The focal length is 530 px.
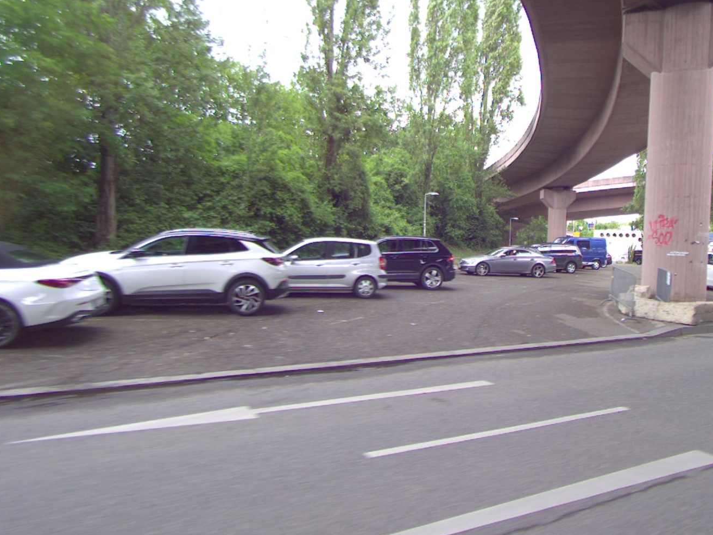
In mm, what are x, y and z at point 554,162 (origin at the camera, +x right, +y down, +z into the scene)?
(20378, -10397, 53136)

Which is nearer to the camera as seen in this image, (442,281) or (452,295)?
(452,295)

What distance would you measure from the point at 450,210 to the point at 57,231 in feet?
95.2

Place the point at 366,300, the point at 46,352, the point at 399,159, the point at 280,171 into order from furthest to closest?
1. the point at 399,159
2. the point at 280,171
3. the point at 366,300
4. the point at 46,352

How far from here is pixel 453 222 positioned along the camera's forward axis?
4355 centimetres

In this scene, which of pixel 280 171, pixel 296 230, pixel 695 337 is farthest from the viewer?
pixel 296 230

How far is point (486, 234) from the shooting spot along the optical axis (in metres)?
47.4

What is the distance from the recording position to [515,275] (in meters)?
22.5

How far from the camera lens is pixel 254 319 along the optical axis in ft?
34.2

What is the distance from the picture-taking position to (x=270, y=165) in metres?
24.3

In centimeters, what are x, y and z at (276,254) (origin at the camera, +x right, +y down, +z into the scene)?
(-163, -26, 1131)

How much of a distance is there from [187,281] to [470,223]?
3732 cm

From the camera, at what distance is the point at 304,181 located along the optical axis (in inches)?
993

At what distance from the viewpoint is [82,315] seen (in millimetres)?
8476

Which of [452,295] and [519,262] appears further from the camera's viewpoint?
[519,262]

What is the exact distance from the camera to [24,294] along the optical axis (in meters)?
8.02

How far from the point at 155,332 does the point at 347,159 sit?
19.3 metres

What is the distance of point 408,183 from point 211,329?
3046 centimetres

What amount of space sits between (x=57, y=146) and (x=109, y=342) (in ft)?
57.4

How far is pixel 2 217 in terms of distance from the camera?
17.6 meters

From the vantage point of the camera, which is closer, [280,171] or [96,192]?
[96,192]

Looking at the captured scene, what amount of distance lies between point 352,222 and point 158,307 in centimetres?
1817

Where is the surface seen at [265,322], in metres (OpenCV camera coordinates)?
(-1.66, 0.99, 10.16)
